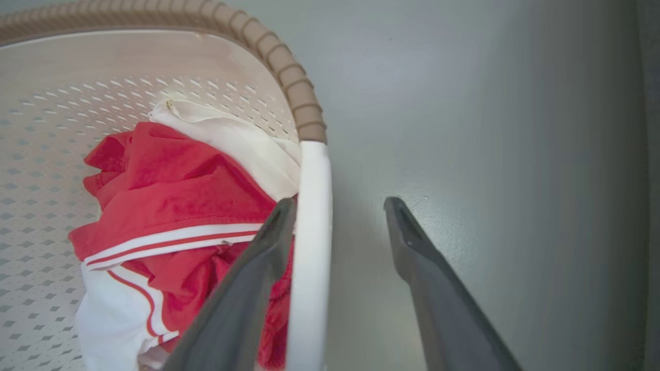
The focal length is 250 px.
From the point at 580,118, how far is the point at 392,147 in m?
0.150

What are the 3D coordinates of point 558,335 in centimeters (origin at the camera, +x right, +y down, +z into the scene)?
(16.8, 11.2, 17.9)

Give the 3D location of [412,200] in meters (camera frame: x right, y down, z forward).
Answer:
(0.069, 0.014, 0.212)

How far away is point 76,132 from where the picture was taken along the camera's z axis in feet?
0.647

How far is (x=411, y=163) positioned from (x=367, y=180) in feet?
0.130

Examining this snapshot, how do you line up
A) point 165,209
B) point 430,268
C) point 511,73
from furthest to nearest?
1. point 511,73
2. point 165,209
3. point 430,268

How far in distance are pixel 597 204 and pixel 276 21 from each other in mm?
320

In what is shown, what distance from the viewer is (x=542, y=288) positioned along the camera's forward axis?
0.609ft

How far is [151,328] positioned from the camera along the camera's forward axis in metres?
0.176

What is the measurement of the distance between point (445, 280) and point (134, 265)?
0.706ft

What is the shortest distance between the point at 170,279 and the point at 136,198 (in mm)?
61

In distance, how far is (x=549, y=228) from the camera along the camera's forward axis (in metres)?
0.191

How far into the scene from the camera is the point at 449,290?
67mm

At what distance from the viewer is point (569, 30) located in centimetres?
20.3

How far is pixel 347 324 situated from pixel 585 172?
0.224 meters

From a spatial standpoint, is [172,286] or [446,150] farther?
[446,150]

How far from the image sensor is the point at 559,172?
194 millimetres

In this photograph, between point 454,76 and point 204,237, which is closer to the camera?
point 204,237

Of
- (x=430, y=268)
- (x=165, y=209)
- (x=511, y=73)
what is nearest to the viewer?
(x=430, y=268)

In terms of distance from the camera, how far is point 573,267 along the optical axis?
18.2 cm

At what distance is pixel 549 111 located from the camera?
0.657 feet

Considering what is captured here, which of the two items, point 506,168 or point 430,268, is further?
point 506,168

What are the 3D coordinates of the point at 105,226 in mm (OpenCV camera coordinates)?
(-160, 30, 174)
